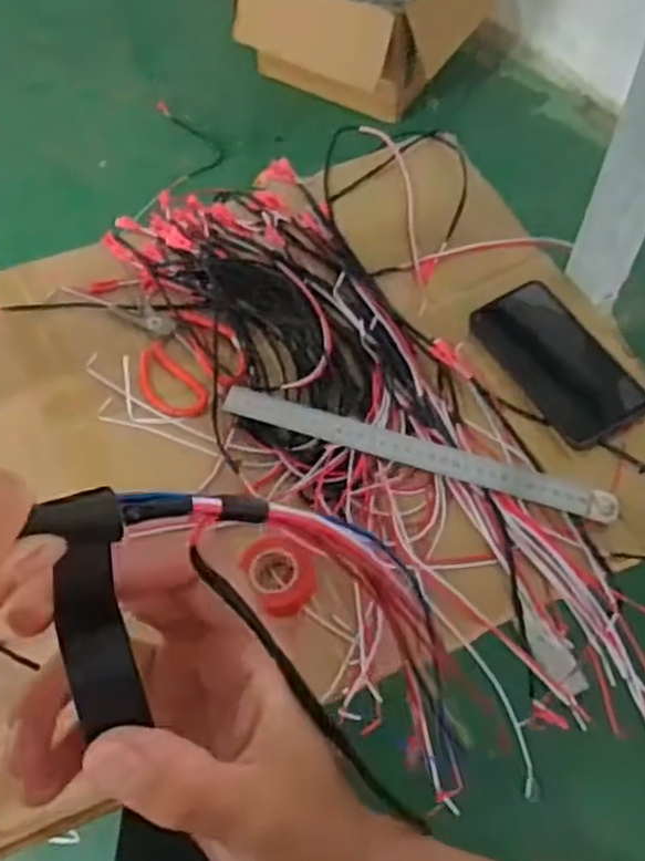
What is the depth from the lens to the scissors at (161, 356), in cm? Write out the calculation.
Opposite edges: (83, 290), (172, 417)
Real size across the view ≈ 14.8 cm
Size in pixels = sqrt((172 - 83)^2 + (417 - 290)^2) = 155 px
Focal length ≈ 800 px
Depth = focal length * real size / size in pixels = 800 * 14.8 / 155 = 76.4 cm
